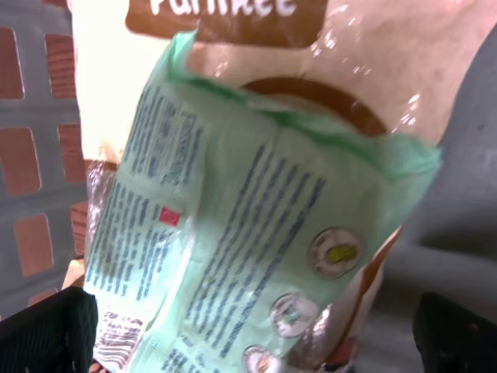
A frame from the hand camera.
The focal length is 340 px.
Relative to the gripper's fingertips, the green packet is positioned 0.2 inches to the right, 1.6 inches up and 0.0 inches forward.
